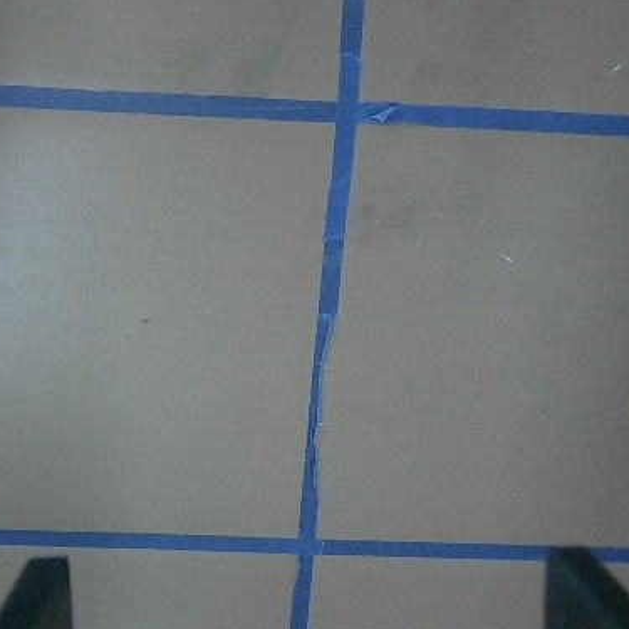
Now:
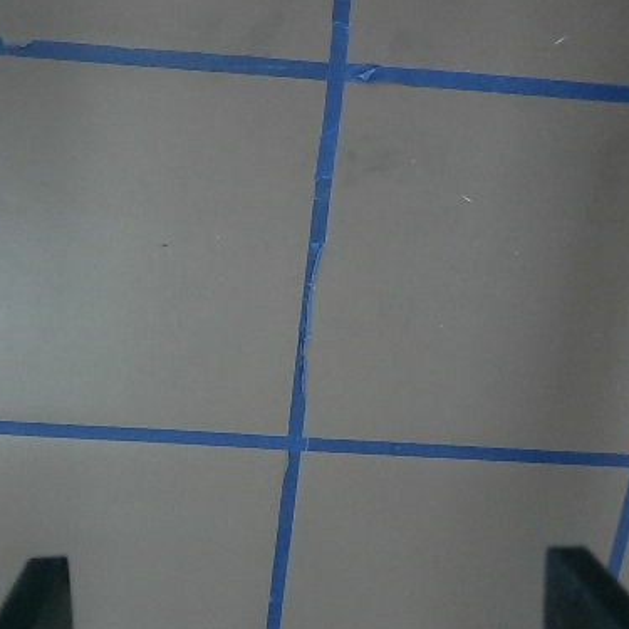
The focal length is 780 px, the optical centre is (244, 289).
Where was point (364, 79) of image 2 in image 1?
[381, 120]
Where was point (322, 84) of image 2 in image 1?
[330, 127]
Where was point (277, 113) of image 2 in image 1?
[276, 163]
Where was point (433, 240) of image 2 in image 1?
[467, 308]
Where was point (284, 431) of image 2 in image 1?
[294, 533]
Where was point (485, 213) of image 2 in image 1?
[529, 275]
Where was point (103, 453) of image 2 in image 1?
[81, 562]
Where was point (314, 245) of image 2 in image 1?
[324, 317]
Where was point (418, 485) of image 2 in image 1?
[454, 591]
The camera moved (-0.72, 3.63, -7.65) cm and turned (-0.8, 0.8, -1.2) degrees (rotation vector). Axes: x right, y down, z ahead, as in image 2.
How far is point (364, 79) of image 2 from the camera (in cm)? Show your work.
Same point in image 1: (381, 120)
Lens distortion: small
Without the rotation = (381, 120) rotated by (0.8, -0.8, 1.2) degrees = (374, 112)
Shift in y = 112 − 79 = 33 px
Pixels from centre = 112 − 289 = -177 px
Depth = (focal length × move down − pixels from centre × move ahead) / shift = (780 × 3.63 − (-177) × (-7.65)) / 33 = (2831.4 − 1354.05) / 33 = 1477.35 / 33 = 44.8 cm
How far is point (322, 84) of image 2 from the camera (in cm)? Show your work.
Same point in image 1: (330, 127)
Lens distortion: small
Without the rotation = (330, 127) rotated by (0.8, -0.8, 1.2) degrees = (323, 118)
Shift in y = 118 − 84 = 34 px
Pixels from centre = 118 − 289 = -171 px
Depth = (focal length × move down − pixels from centre × move ahead) / shift = (780 × 3.63 − (-171) × (-7.65)) / 34 = (2831.4 − 1308.15) / 34 = 1523.25 / 34 = 44.8 cm
